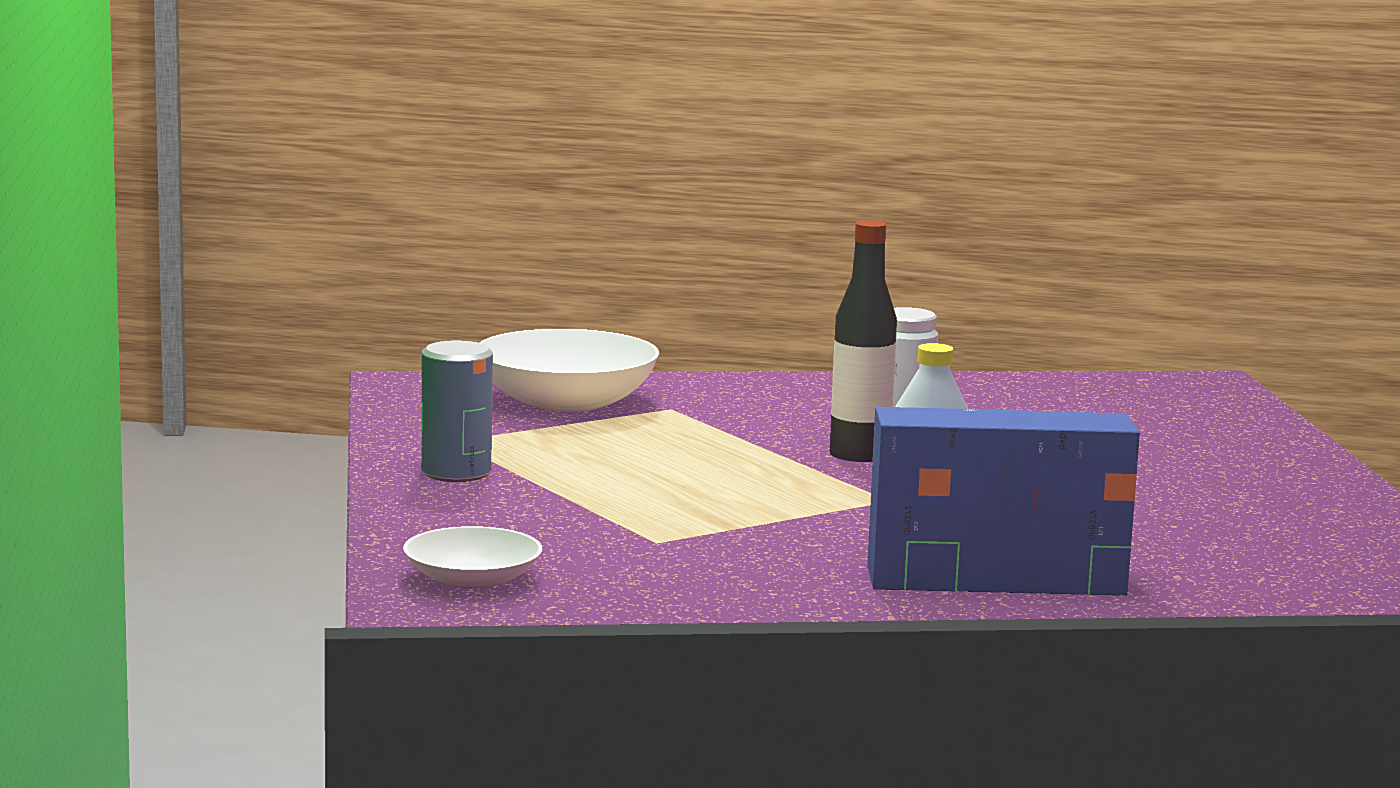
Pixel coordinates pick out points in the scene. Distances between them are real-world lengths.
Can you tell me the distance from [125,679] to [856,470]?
2.936ft

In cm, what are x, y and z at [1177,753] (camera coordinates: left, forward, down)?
(-31.1, 171.0, 23.4)

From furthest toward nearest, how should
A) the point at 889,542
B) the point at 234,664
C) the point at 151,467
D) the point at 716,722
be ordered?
1. the point at 151,467
2. the point at 234,664
3. the point at 889,542
4. the point at 716,722

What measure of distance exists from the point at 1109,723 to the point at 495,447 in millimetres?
1000

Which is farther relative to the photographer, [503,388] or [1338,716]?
[503,388]

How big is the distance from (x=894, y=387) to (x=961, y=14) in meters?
2.749

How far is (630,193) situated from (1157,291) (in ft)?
3.620

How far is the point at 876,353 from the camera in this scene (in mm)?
2535

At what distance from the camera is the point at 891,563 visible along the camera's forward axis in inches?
86.04

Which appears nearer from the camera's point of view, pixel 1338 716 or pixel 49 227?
pixel 1338 716

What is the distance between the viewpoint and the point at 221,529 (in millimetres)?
5028

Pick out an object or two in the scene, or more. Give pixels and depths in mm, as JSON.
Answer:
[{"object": "box", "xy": [1002, 501], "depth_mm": 2173}, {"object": "can", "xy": [456, 411], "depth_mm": 2431}]

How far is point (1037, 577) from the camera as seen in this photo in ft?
7.188

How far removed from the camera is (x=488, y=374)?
2442mm

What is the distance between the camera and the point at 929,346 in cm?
226.7

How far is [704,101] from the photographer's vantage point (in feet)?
17.687

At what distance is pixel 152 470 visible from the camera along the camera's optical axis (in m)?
5.392

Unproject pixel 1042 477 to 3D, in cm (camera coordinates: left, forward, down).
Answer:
(-28.3, 216.9, 6.9)
